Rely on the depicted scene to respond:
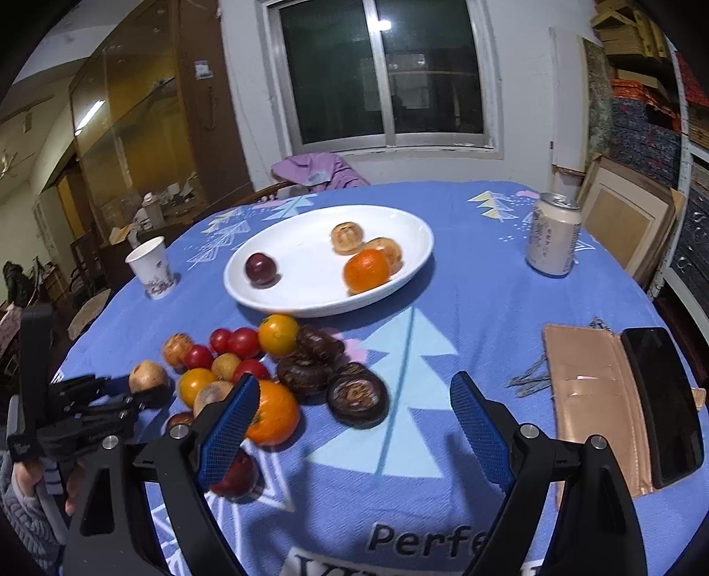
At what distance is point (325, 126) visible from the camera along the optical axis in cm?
129.2

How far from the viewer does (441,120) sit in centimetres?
114.7

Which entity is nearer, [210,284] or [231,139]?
[210,284]

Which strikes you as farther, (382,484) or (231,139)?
(231,139)

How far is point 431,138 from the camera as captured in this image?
3.950 feet

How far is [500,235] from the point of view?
0.355 meters

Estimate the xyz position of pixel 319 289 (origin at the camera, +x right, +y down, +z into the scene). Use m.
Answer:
(-0.040, -0.015, 0.297)

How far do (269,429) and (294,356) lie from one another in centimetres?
5.8

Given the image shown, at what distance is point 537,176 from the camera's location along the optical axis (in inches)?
42.71

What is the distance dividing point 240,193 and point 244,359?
4.431 ft

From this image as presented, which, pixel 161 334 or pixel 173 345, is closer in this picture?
pixel 173 345

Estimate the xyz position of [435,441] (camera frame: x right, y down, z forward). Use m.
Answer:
(0.051, 0.090, 0.156)

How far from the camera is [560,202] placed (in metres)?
0.228

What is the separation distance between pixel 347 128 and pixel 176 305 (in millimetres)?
1370

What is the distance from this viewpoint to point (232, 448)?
0.258 feet

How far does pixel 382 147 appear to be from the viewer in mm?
1297

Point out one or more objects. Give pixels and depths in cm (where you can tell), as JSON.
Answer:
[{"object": "phone", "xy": [665, 399]}, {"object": "can", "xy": [554, 235], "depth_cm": 23.7}, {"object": "dark window", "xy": [386, 75]}]

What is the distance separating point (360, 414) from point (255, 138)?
5.077 ft
